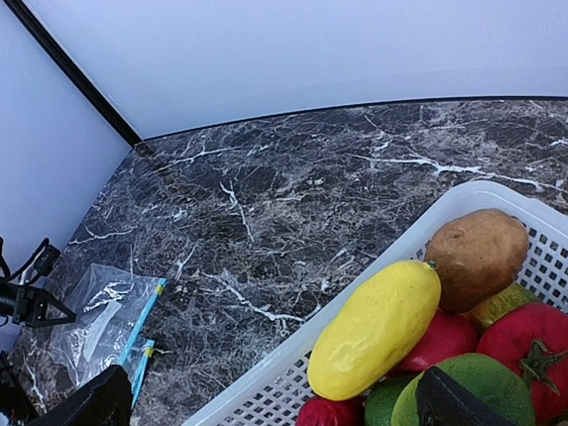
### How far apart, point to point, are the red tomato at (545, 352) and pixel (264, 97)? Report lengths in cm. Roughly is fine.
63 cm

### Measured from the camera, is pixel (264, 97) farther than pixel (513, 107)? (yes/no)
yes

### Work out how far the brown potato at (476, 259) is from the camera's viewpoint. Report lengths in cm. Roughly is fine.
20 cm

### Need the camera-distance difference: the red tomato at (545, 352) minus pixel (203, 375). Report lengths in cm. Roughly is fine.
-22 cm

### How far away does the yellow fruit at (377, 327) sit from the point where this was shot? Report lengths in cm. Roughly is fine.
18 cm

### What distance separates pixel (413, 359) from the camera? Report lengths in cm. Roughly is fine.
21 cm

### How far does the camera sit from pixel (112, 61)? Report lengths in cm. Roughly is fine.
71 cm

